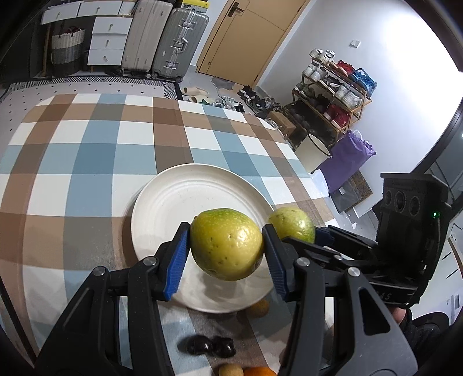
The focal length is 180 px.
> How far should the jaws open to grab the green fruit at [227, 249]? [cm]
around 4.5cm
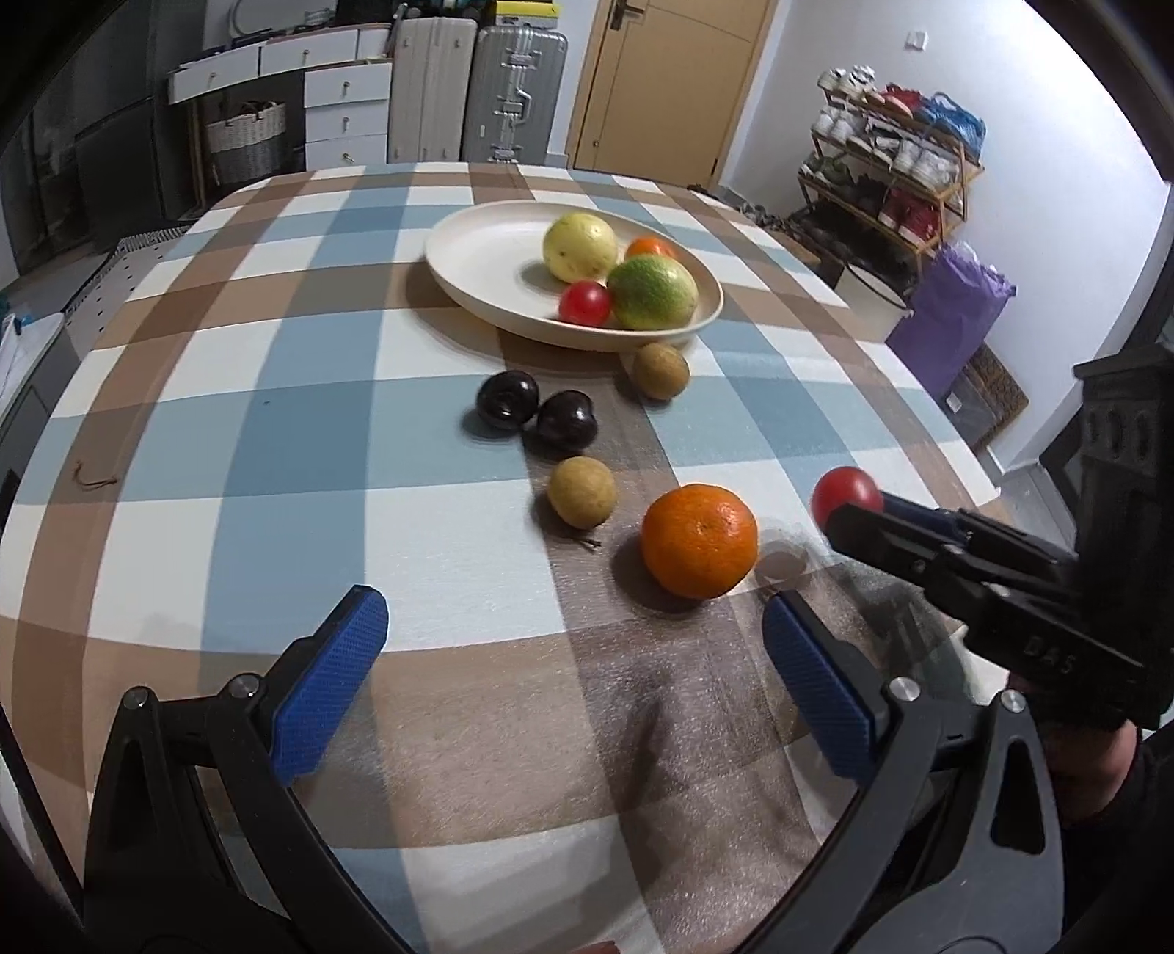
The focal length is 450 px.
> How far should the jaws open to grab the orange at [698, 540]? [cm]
around 4.1cm
